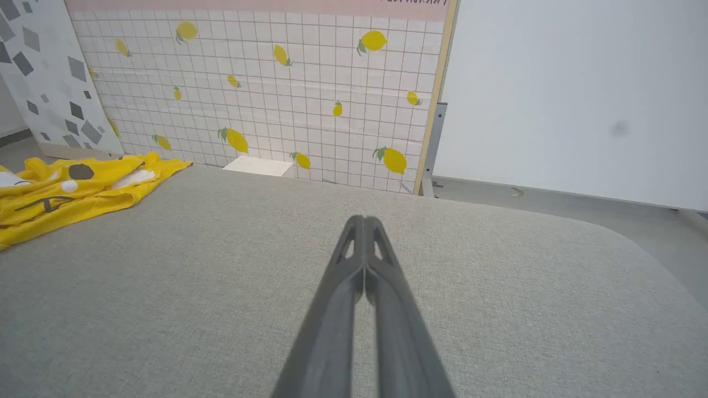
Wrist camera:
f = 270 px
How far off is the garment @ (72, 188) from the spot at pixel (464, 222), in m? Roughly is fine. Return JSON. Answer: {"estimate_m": 0.54}
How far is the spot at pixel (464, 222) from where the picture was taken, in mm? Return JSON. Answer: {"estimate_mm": 395}
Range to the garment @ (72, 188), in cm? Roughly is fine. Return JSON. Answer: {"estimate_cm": 35}
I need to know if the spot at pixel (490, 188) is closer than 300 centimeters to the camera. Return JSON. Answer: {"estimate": true}
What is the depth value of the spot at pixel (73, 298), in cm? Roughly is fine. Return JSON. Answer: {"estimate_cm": 25}
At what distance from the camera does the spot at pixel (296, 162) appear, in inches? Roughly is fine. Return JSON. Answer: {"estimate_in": 40}
